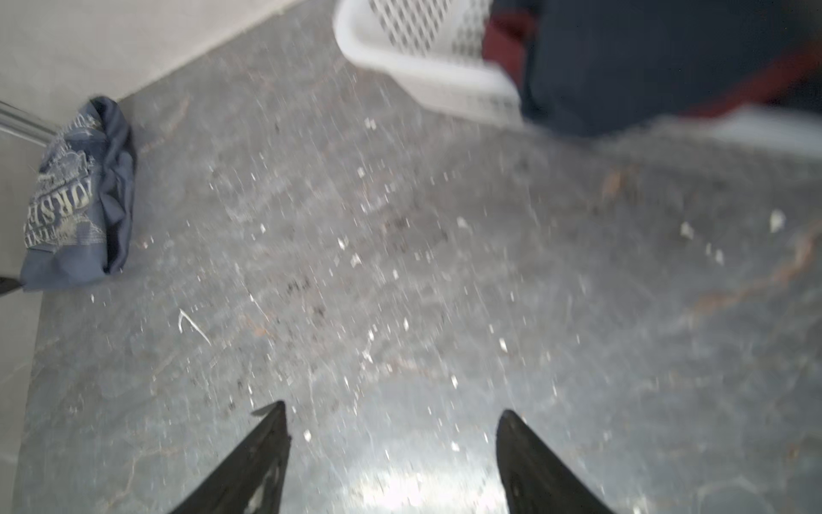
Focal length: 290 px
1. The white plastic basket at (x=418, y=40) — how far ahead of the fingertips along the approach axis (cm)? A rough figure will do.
approx. 26 cm
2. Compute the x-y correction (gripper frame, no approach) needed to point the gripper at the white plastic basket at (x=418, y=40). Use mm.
right by 24 mm, up by 135 mm
